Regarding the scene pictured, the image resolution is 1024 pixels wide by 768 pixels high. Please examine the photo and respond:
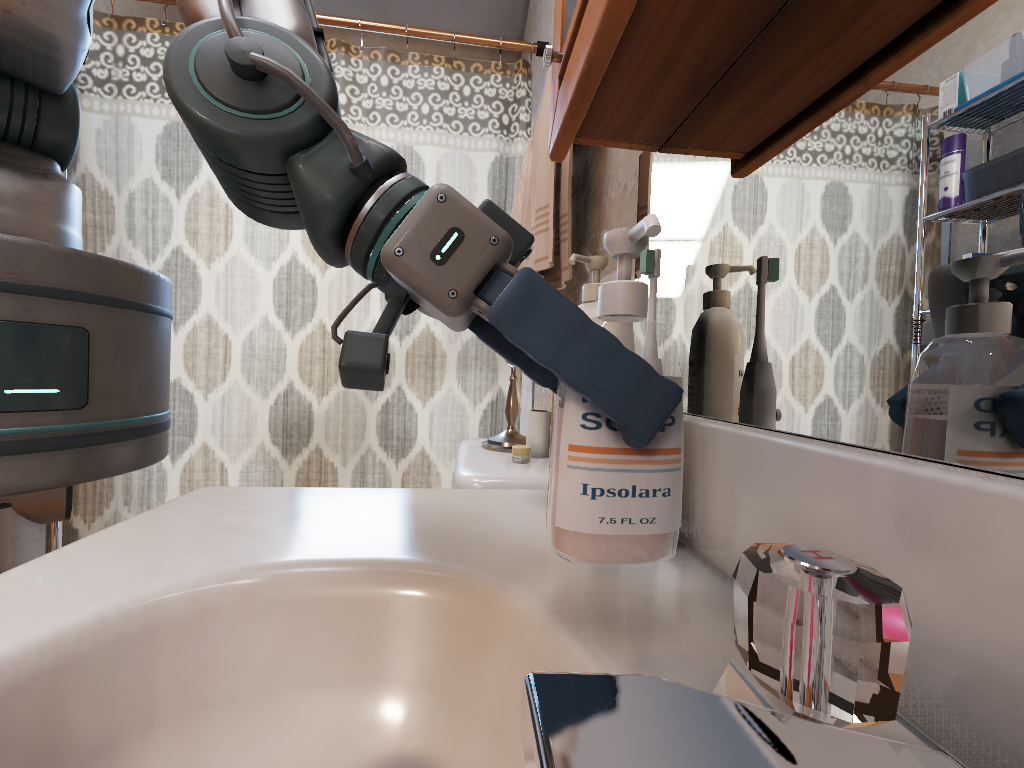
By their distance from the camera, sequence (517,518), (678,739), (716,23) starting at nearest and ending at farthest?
(678,739) < (716,23) < (517,518)

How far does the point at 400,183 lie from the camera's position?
0.204 m

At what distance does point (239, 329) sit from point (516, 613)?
48.93 inches

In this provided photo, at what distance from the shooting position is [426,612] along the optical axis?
26.6 cm

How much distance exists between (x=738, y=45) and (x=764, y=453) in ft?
0.972

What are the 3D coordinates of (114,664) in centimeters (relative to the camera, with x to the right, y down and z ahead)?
(-21.2, 14.9, 21.3)

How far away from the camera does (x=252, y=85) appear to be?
0.183m

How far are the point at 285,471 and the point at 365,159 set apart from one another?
121.1 cm

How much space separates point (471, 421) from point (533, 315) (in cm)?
106.5

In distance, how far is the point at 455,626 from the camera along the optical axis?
25.8 cm

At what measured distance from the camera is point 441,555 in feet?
0.979

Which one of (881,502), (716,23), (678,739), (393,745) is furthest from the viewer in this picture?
(716,23)

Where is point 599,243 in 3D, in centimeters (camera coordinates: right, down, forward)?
(14.3, -22.9, 65.4)

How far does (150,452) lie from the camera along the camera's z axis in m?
0.531

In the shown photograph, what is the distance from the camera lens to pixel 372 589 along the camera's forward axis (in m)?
0.272

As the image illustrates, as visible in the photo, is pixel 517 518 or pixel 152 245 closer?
pixel 517 518

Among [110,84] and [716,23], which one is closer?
[716,23]

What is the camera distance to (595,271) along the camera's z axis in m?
0.418

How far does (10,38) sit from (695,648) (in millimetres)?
779

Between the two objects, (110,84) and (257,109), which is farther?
(110,84)

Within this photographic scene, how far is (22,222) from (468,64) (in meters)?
1.164

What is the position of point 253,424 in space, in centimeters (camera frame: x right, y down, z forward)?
(-75.3, 11.8, 116.7)

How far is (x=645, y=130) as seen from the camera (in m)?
0.400
